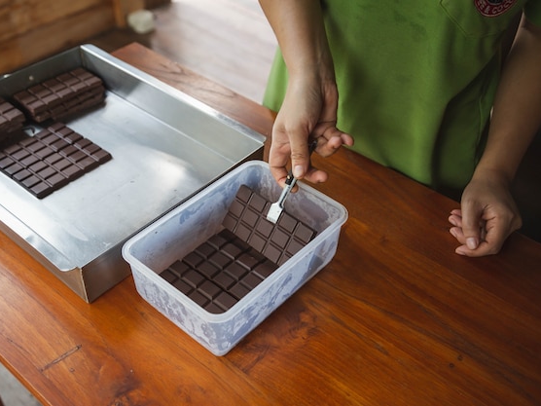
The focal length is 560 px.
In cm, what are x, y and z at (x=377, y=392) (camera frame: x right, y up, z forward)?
(14, -25, 76)

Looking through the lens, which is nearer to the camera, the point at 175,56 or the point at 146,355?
the point at 146,355

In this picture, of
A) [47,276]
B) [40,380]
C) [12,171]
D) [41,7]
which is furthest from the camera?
[41,7]

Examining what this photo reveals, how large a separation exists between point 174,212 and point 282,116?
0.25 metres

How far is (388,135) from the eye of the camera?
117 centimetres

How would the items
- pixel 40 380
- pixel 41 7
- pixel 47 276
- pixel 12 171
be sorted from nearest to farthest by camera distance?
pixel 40 380, pixel 47 276, pixel 12 171, pixel 41 7

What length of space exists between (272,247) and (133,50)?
76 cm

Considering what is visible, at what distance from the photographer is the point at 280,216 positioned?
901mm

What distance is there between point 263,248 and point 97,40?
8.26 feet

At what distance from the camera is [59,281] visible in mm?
858

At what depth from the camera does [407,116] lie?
1.13m

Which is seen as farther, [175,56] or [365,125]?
[175,56]

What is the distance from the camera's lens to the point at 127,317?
0.82 meters

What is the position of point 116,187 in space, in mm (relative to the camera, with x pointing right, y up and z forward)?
(-281, 28, 1026)

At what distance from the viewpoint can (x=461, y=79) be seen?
1040mm

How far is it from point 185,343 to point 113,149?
1.59 ft

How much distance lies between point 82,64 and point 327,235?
774mm

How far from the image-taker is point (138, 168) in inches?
42.3

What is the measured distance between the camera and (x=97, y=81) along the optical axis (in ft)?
3.99

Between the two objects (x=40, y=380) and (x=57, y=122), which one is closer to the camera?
(x=40, y=380)

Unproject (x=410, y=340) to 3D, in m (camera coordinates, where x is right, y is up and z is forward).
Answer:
(0.20, -0.20, 0.83)

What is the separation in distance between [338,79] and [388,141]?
0.17 meters

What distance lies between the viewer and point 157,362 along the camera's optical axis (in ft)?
2.52
